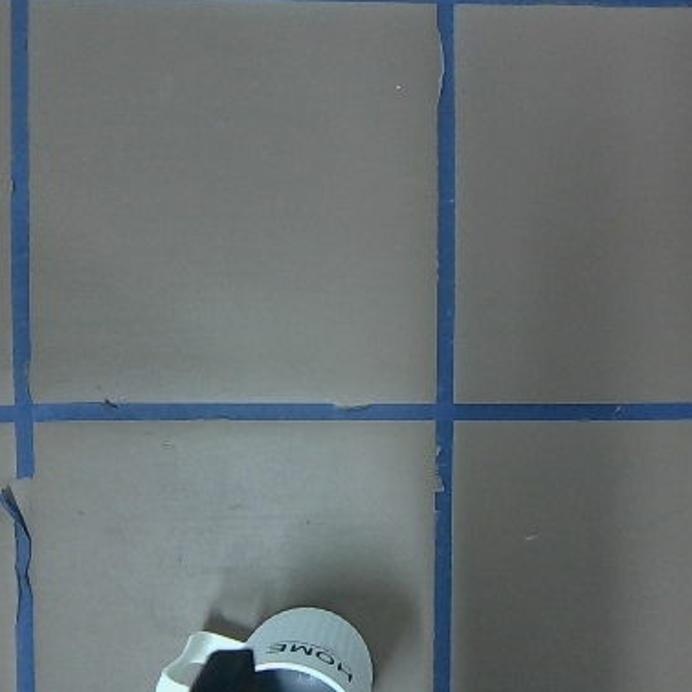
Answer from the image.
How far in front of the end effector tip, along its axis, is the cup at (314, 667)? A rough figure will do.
Roughly 24 cm.
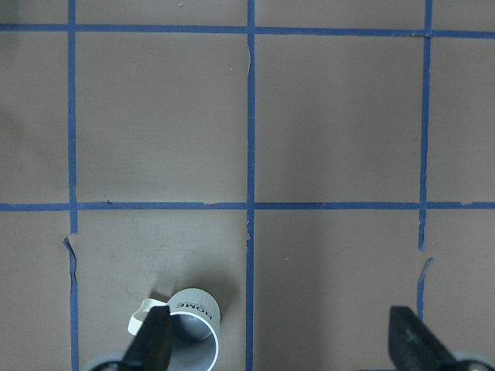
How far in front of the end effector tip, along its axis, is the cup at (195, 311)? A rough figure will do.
Roughly 24 cm.
